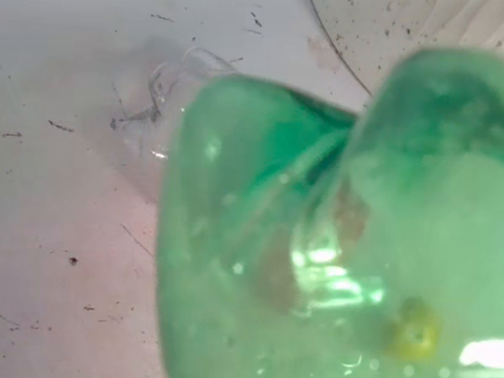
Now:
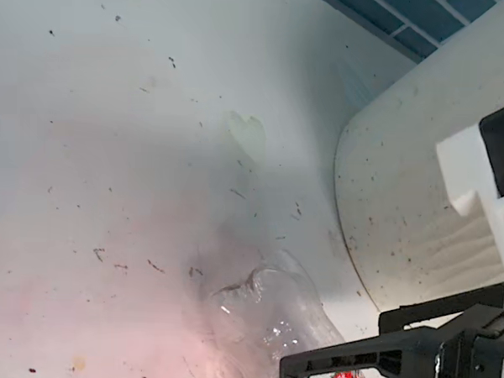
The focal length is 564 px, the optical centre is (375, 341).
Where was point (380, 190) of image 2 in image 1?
out of view
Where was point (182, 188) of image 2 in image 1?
[81, 27]
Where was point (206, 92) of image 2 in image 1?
out of view
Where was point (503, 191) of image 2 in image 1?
moved
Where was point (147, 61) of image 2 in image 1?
out of view
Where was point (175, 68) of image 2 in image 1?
out of view
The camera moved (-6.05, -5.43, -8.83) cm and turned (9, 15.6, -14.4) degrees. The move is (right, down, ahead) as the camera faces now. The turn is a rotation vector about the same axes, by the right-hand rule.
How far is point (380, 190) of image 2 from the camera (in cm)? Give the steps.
Same point in image 1: out of view, so can't triangulate
Estimated depth ≈ 42.2 cm
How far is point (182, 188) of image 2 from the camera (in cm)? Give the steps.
Same point in image 1: (81, 27)
Lens distortion: small, but non-square pixels can throw off triangulation
Estimated depth ≈ 33.5 cm
